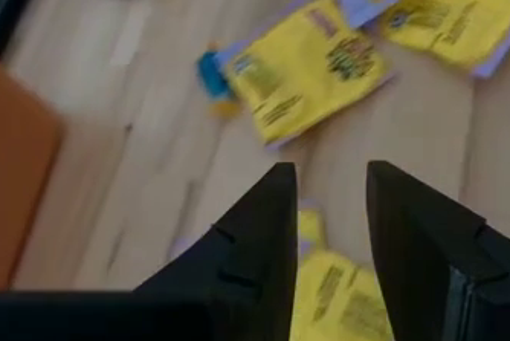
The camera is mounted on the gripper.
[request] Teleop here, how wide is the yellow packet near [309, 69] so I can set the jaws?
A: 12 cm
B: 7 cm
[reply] B: 7 cm
